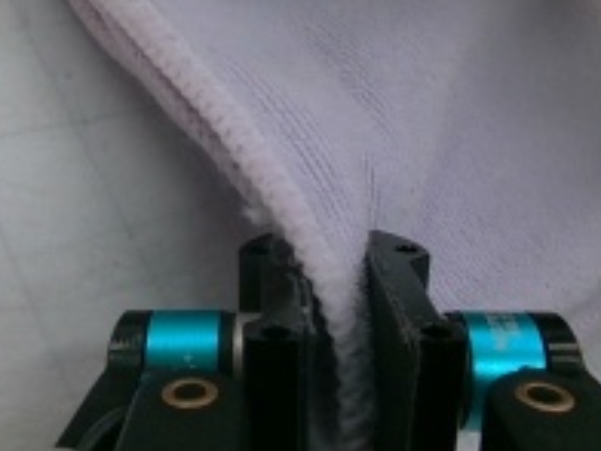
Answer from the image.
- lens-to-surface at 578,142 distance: 7 inches
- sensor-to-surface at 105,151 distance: 5 inches
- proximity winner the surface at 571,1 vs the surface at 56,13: the surface at 56,13
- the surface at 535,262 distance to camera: 5 inches
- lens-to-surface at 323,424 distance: 3 inches
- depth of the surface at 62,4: 5 inches
